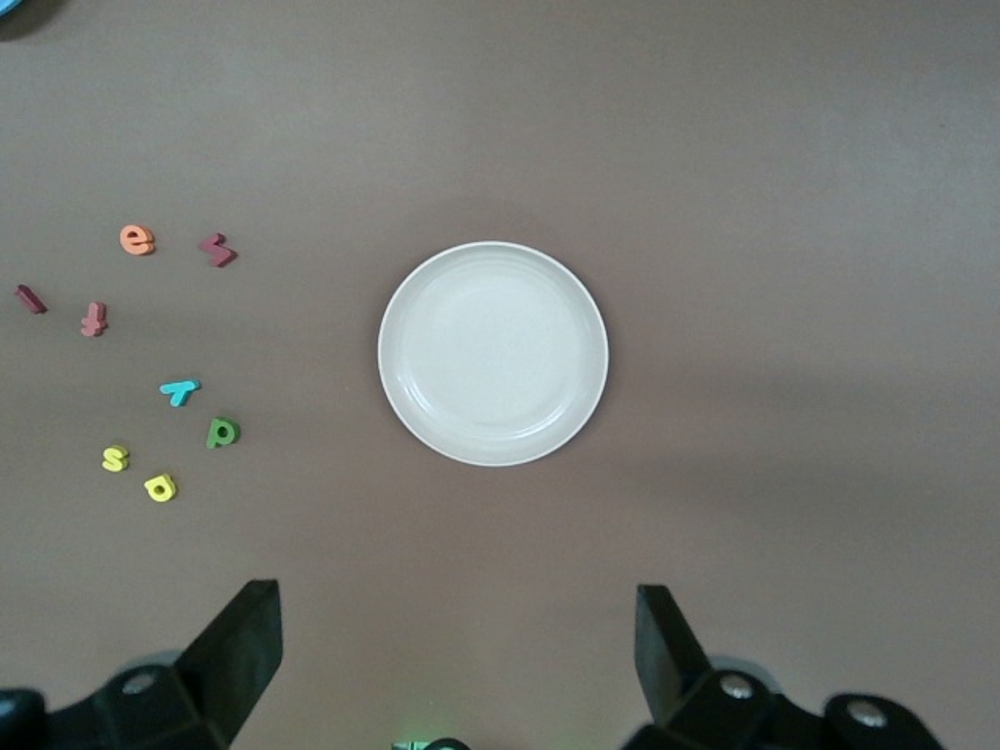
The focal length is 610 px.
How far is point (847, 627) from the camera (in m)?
0.58
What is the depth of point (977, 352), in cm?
51.5
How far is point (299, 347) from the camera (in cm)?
55.7
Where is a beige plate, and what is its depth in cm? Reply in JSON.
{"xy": [492, 353], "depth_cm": 54.1}
